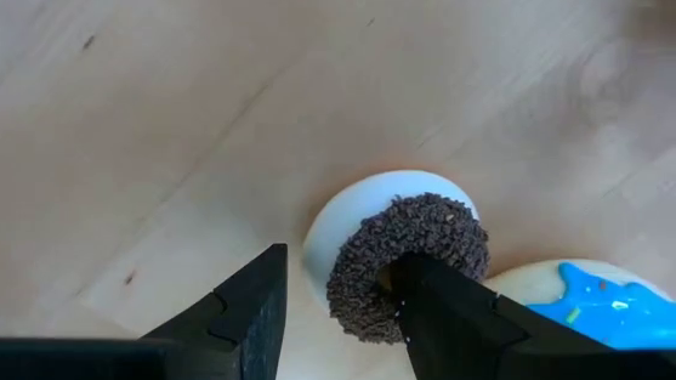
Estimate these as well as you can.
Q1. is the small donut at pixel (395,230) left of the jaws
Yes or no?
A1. No

